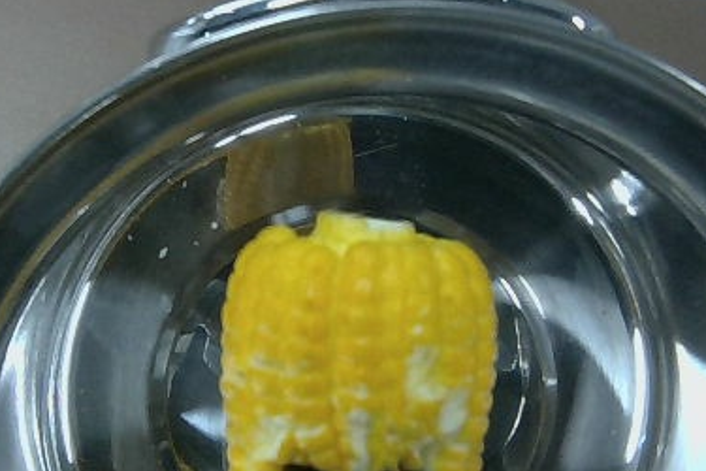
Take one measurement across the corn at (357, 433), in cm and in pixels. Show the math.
Real span ~ 4.6 cm
Edge pixels: (226, 433), (484, 433)
Apparent span = 484 - 226 = 258 px
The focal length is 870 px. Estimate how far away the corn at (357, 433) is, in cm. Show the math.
Depth = focal length * real span / apparent span = 870 * 4.6 / 258 = 15.5 cm
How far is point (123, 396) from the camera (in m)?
0.280
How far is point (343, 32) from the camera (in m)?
0.183
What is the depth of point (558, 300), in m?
0.284
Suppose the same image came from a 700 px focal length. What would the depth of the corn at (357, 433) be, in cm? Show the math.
Depth = focal length * real span / apparent span = 700 * 4.6 / 258 = 12.5 cm
